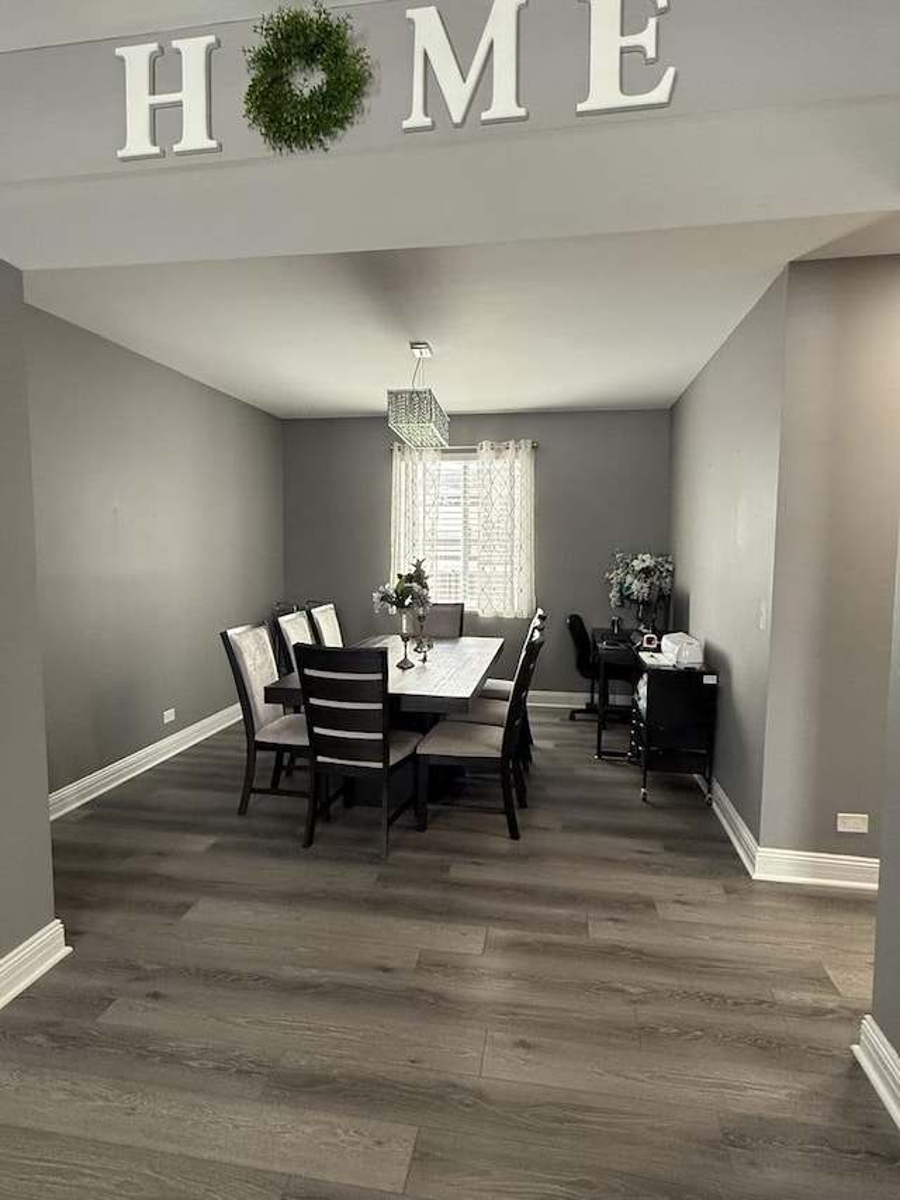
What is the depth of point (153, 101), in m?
1.622
